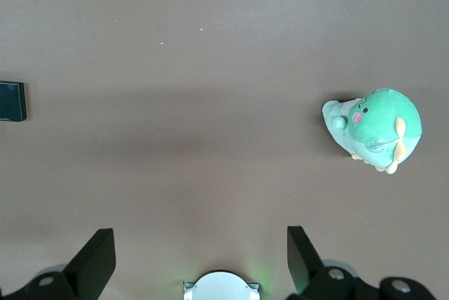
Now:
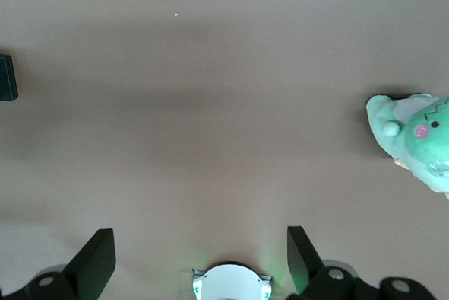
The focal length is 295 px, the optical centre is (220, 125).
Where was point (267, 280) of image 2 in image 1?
[255, 288]
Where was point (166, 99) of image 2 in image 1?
[155, 114]
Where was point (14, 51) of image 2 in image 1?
[26, 80]
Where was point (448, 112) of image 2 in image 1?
[373, 99]
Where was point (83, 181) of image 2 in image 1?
[80, 195]
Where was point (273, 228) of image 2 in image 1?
[255, 231]
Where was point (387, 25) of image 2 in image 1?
[329, 44]
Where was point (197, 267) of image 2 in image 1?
[187, 279]
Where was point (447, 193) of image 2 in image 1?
[386, 168]
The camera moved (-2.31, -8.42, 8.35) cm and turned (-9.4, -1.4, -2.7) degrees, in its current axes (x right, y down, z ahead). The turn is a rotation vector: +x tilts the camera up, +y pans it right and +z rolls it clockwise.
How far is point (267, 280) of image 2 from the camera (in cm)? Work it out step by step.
In image 1: (255, 288)
Lens distortion: small
Without the rotation = (255, 288) rotated by (9.4, 1.4, 2.7) degrees = (253, 231)
Parallax in y = 231 - 280 = -49 px
Pixels from centre = 231 - 125 = 106 px
Depth = (focal length * move down - pixels from centre * move ahead) / parallax = (295 * (-8.42) - 106 * 8.35) / (-49) = (-2483.9 - 885.1) / (-49) = -3369 / (-49) = 68.8 cm
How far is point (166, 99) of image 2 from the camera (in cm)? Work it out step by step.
In image 1: (155, 114)
Lens distortion: small
Without the rotation = (155, 114) rotated by (9.4, 1.4, 2.7) degrees = (163, 62)
Parallax in y = 62 - 99 = -37 px
Pixels from centre = 62 - 125 = -63 px
Depth = (focal length * move down - pixels from centre * move ahead) / parallax = (295 * (-8.42) - (-63) * 8.35) / (-37) = (-2483.9 - (-526.05)) / (-37) = -1957.85 / (-37) = 52.9 cm
